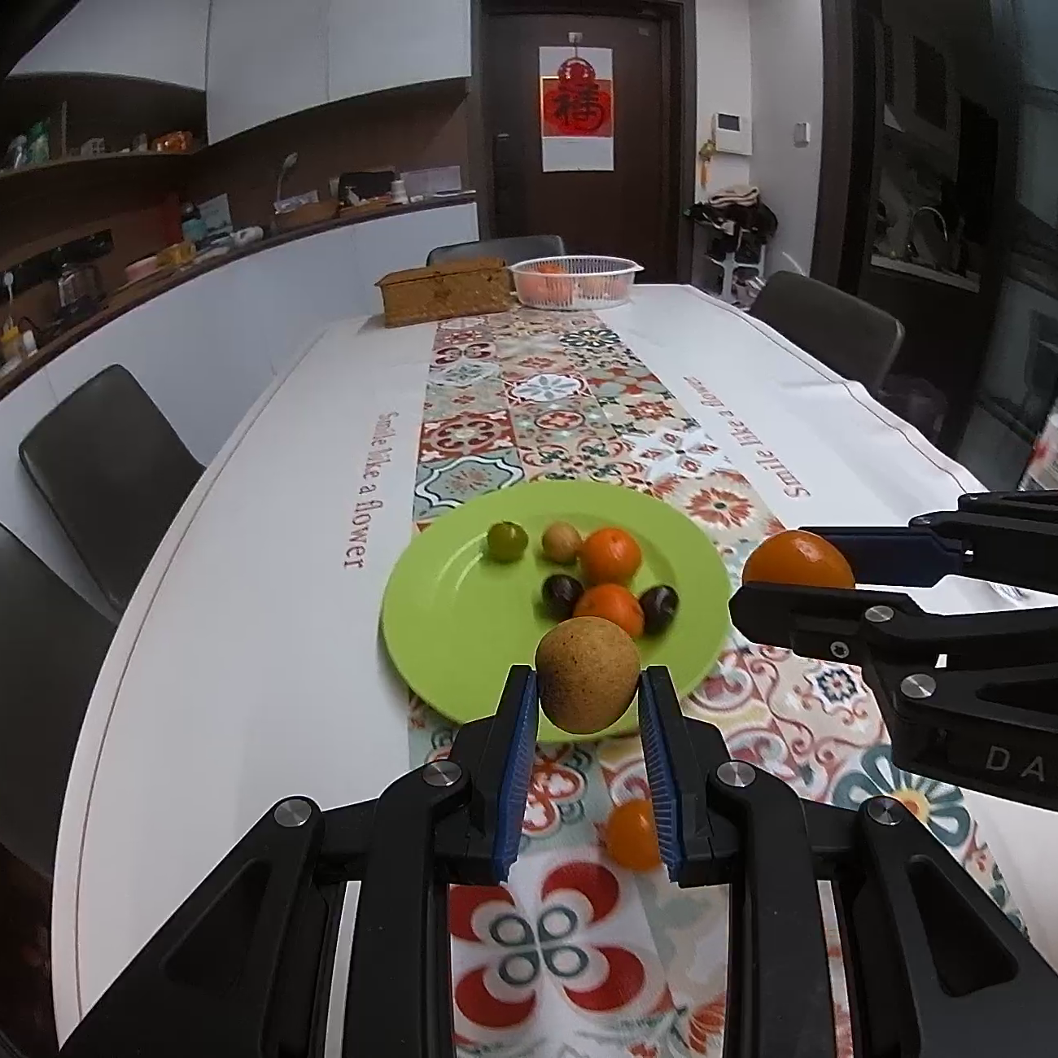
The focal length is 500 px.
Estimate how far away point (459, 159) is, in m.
1.498
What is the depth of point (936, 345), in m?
1.845
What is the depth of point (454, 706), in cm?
24.4
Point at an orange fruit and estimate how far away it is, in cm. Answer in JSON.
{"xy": [794, 556], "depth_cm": 13.6}
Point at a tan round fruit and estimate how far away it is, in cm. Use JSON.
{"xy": [586, 662], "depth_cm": 11.3}
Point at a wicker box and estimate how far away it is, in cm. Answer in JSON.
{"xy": [464, 288], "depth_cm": 84.3}
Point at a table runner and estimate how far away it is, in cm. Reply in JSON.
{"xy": [586, 956], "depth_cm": 16.6}
